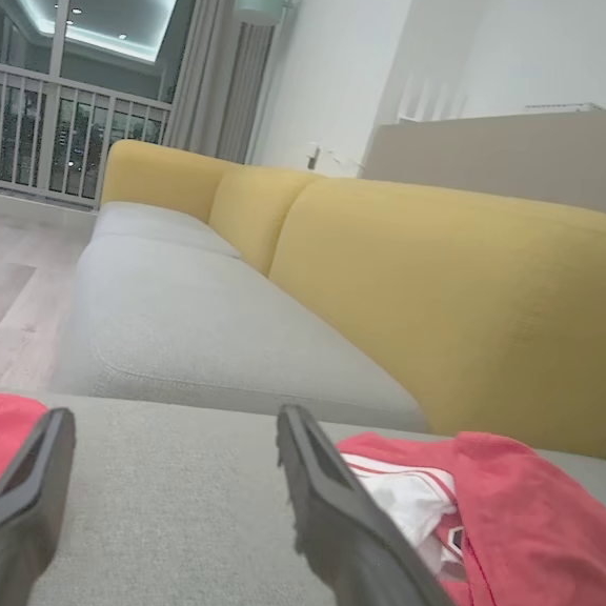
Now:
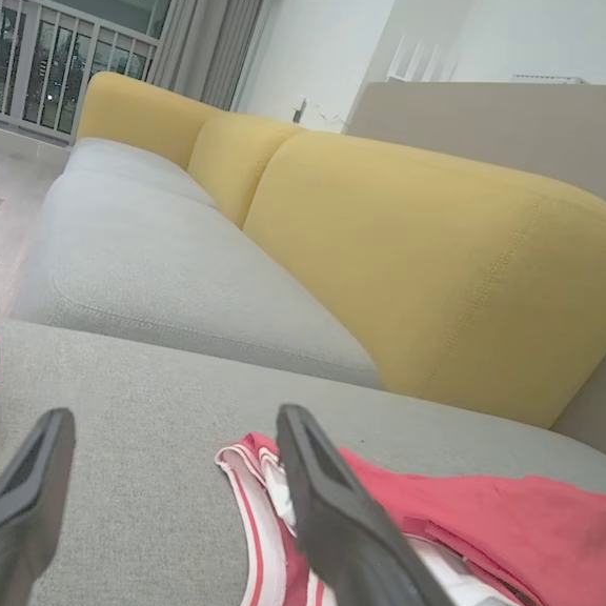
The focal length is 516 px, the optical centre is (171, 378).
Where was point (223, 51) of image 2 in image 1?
[234, 108]
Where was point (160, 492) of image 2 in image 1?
[225, 565]
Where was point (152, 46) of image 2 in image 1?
[165, 111]
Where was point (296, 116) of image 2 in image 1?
[310, 163]
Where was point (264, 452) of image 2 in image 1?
hidden
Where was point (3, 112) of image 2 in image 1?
[30, 184]
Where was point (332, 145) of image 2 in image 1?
[350, 190]
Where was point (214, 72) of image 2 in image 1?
[226, 128]
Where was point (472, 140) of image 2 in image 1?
[491, 173]
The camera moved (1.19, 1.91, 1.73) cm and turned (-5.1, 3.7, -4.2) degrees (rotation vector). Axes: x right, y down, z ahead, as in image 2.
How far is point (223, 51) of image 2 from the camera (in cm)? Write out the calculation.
Match in image 1: (234, 108)
Lens distortion: small
Corrected for the turn = (234, 108) rotated by (5.1, -3.7, 4.2) degrees = (225, 53)
Parallax in x = 225 - 223 = 2 px, too small to triangulate
Estimated depth: about 340.8 cm
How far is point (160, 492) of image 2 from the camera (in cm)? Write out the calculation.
Match in image 1: (225, 565)
Lens distortion: small
Corrected for the turn = (225, 565) rotated by (5.1, -3.7, 4.2) degrees = (179, 516)
Parallax in y = 516 - 492 = 24 px
Pixels from centre = 516 - 378 = 138 px
Depth = (focal length * move down - pixels from centre * move ahead) / parallax = (516 * 1.91 - 138 * 1.73) / 24 = (985.56 - 238.74) / 24 = 746.82 / 24 = 31.1 cm
